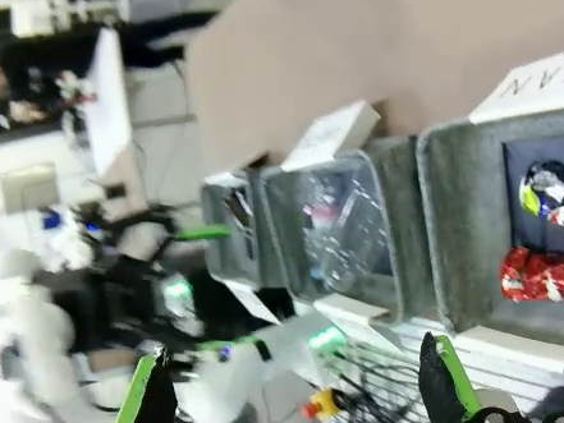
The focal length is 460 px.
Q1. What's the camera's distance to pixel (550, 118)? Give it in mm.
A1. 379 millimeters.

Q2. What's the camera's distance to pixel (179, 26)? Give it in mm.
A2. 2482 millimeters.

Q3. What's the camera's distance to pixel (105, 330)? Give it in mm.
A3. 341 millimeters.

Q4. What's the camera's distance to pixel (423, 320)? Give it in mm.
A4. 533 millimeters.

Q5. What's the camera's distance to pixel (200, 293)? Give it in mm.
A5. 2094 millimeters.

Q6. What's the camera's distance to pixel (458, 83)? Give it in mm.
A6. 491 millimeters.

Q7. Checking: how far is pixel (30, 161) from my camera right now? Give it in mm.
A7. 5109 millimeters.

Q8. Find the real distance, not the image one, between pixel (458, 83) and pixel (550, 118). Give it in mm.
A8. 135 millimeters.

